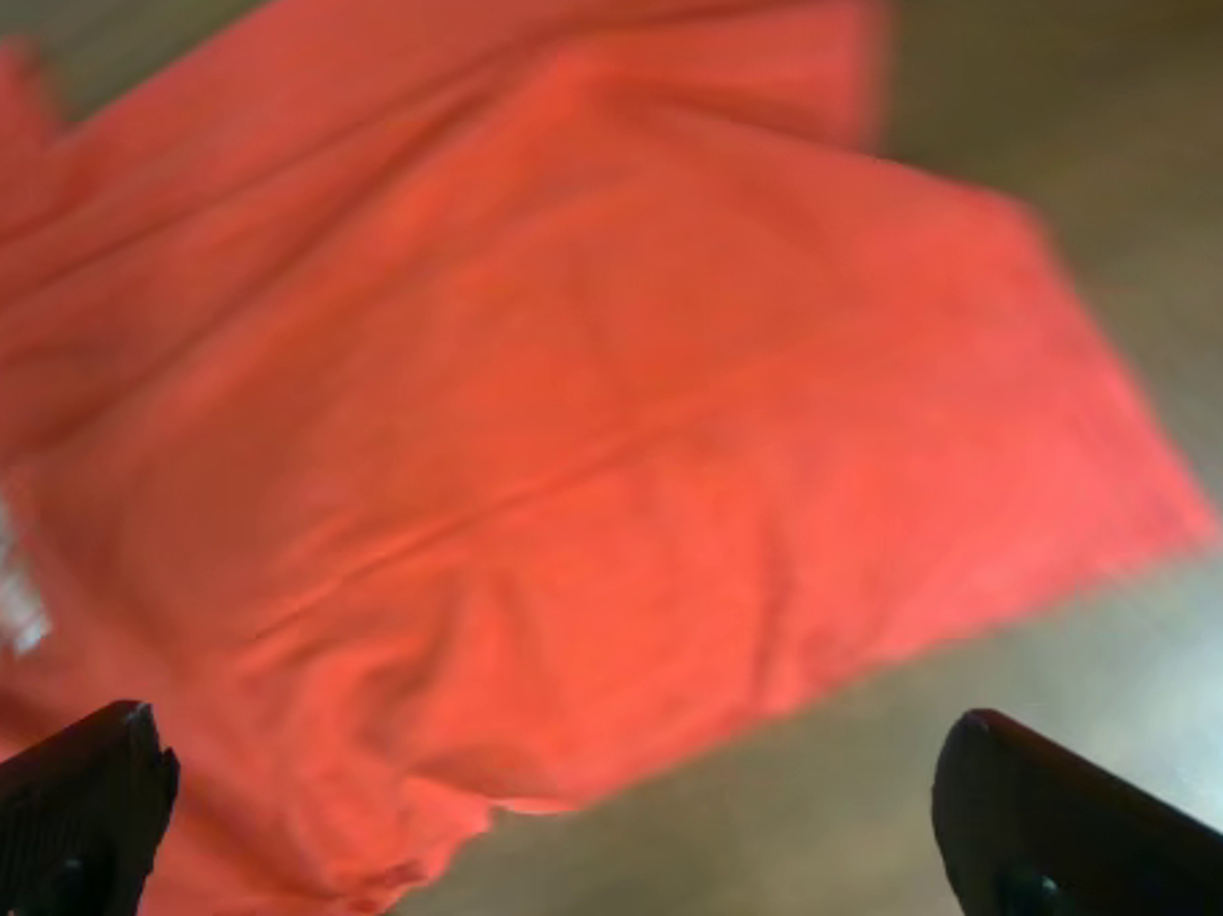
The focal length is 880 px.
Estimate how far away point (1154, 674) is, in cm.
33.1
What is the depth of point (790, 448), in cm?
37.4
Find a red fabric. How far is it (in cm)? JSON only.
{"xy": [532, 408], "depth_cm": 40.3}
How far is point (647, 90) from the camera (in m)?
0.409
